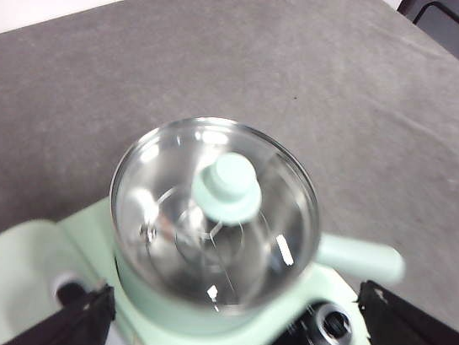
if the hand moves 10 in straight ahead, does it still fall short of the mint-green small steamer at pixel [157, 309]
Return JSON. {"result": false}
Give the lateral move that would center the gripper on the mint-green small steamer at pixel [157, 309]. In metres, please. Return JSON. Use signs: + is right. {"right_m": -0.059}
